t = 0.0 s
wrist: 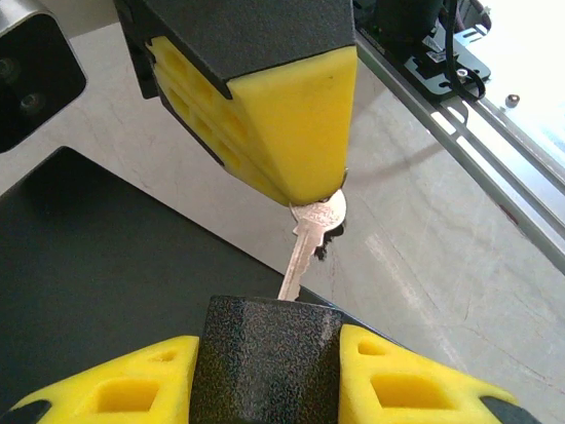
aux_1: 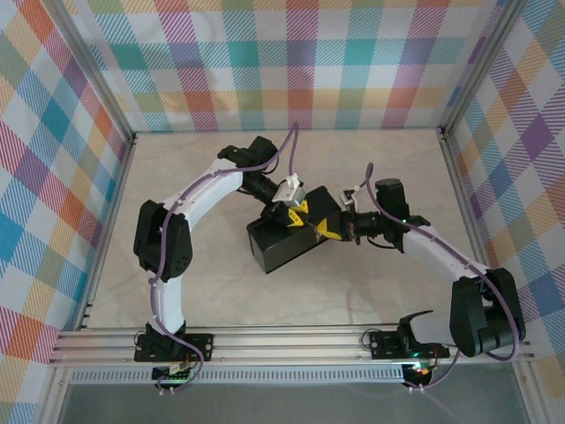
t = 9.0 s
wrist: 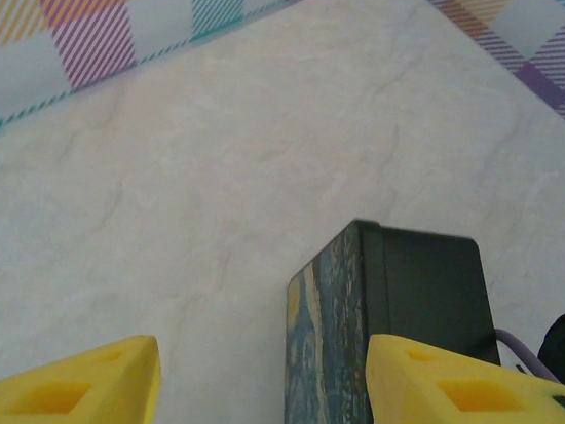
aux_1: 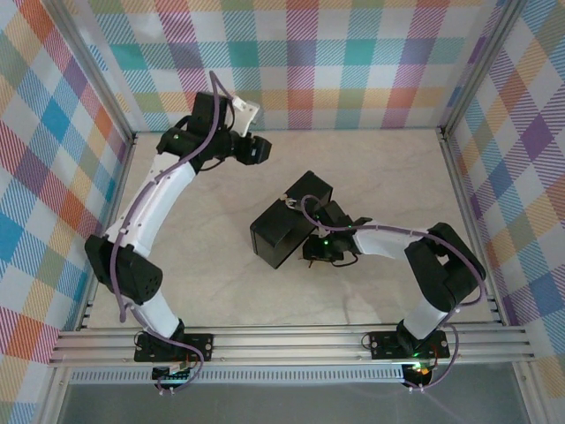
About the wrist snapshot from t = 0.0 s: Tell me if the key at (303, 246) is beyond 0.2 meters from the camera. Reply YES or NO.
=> NO
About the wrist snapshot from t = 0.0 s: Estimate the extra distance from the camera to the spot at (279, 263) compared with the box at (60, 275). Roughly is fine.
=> 0.19 meters
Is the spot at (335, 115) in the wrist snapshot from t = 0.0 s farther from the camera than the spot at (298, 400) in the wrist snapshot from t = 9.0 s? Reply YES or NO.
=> NO
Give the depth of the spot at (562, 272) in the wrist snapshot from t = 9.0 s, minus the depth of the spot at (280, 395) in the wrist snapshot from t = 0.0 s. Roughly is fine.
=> 0.42 meters
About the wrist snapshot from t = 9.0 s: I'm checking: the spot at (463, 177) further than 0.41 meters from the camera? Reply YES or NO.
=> YES
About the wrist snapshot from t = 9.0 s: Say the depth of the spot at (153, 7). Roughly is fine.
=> 0.46 meters
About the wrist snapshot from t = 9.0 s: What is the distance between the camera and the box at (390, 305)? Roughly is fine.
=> 0.24 meters
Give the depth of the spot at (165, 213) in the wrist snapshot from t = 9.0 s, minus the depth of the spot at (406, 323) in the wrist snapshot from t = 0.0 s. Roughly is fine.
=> 0.14 meters
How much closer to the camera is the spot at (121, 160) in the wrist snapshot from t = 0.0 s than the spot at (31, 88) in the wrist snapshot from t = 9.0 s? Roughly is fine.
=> 0.08 meters
